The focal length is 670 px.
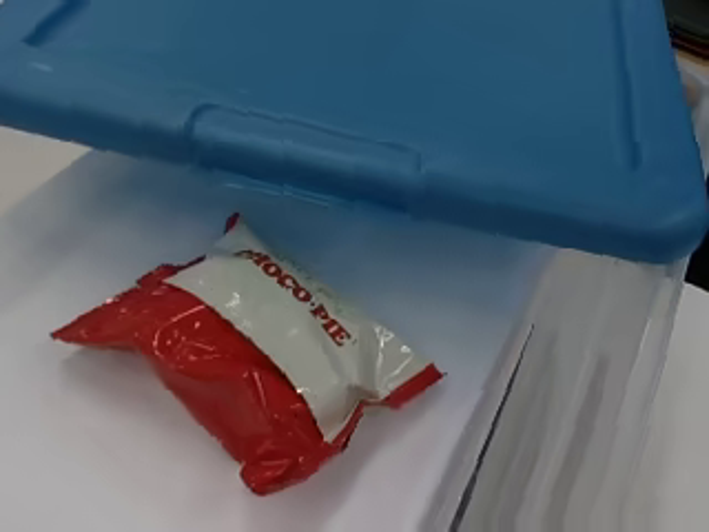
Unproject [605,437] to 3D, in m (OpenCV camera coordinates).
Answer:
(0.154, 0.107, 0.422)

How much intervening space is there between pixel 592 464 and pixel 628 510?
3.1cm

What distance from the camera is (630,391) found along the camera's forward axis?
44.6 centimetres

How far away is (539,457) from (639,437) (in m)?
0.071

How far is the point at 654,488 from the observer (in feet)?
1.338

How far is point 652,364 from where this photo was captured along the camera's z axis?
463 millimetres

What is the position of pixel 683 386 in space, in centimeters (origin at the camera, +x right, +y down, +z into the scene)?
(22.0, 8.2, 45.8)

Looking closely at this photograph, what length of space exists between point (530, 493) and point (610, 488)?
2.00 inches

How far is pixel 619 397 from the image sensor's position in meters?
0.441

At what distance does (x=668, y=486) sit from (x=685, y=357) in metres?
0.103

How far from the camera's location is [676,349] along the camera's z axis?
0.477 metres

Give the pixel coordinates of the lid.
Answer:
(366, 89)

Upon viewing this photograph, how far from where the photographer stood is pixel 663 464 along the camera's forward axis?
1.375 feet

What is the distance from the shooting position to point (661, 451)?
425 mm

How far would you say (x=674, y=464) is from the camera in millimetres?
420
